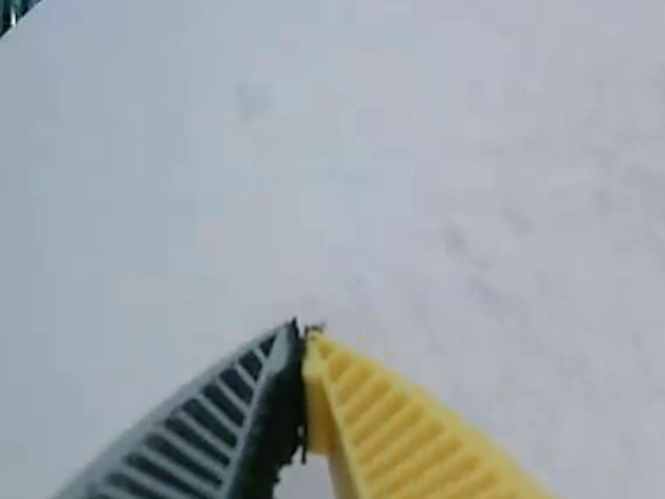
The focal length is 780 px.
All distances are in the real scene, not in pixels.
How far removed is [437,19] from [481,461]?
0.255 metres

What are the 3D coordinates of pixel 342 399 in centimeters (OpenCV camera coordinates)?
(0.2, 2.2, 11.3)

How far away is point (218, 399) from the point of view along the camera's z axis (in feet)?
0.363

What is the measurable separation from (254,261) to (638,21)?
0.603 feet

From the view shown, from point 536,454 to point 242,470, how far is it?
0.518ft

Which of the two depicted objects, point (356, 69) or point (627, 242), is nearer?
point (627, 242)

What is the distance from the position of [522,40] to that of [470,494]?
0.228 m

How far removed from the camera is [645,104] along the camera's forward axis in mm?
246

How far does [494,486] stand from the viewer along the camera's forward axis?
0.312 feet

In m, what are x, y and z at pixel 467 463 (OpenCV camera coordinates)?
(0.017, 0.027, 0.099)

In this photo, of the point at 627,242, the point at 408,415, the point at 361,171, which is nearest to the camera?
the point at 408,415

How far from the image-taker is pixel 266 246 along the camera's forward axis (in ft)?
1.132

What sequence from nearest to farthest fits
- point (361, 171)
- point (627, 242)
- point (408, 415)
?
point (408, 415) → point (627, 242) → point (361, 171)

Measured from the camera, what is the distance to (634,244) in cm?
23.4

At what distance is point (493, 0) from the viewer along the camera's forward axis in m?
0.304

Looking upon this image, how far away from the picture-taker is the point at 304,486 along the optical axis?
28.8 centimetres

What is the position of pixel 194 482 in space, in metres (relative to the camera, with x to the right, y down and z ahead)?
(-0.017, 0.028, 0.096)

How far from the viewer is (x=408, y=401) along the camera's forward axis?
4.35 inches

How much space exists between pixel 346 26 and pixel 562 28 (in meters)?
0.115

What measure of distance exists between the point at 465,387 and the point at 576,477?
1.81 inches

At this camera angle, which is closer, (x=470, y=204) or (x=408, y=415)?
(x=408, y=415)

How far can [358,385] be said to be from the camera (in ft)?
0.377
